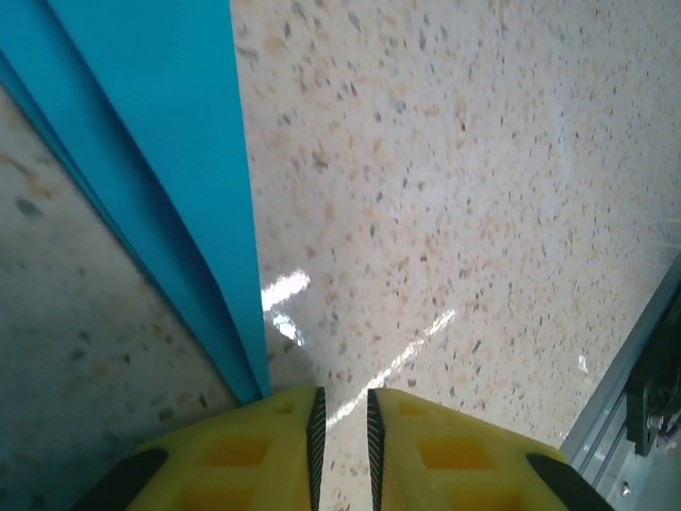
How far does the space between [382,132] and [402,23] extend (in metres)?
0.027

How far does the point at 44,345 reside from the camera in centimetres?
6.1

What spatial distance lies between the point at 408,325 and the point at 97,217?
0.081 metres

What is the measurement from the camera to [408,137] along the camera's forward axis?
107 millimetres

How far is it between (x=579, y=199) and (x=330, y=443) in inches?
6.10

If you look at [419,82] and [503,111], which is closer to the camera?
[419,82]

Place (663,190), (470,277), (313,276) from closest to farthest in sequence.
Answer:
(313,276) < (470,277) < (663,190)

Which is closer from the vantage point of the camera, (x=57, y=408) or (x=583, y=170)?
(x=57, y=408)

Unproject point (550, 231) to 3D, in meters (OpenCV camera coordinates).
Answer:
(0.086, -0.010, 0.169)

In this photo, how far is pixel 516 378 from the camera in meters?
0.165

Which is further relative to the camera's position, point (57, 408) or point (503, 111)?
point (503, 111)

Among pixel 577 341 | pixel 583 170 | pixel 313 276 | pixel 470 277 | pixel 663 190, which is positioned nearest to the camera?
pixel 313 276

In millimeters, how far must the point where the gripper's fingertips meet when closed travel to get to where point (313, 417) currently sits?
20

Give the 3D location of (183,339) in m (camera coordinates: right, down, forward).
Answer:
(-0.028, 0.015, 0.074)

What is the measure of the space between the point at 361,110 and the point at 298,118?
0.059 ft

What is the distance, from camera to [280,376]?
8.9 centimetres

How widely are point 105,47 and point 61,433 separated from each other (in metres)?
0.059

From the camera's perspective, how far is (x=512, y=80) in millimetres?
136

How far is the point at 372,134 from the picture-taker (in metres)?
0.098

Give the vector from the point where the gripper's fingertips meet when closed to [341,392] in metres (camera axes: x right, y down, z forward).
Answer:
(-0.001, 0.000, 0.009)

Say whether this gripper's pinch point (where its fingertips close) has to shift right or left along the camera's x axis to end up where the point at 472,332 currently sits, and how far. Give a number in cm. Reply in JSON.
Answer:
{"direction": "right", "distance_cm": 4.3}

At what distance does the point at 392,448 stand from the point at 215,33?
2.92 inches

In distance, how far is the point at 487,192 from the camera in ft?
0.440

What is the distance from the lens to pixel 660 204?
0.902ft

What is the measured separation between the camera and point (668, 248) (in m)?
0.305

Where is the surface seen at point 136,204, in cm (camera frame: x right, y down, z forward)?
(-3.3, -0.8, 6.6)

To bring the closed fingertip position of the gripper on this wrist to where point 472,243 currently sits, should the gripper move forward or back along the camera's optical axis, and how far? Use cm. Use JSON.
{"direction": "forward", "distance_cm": 3.9}
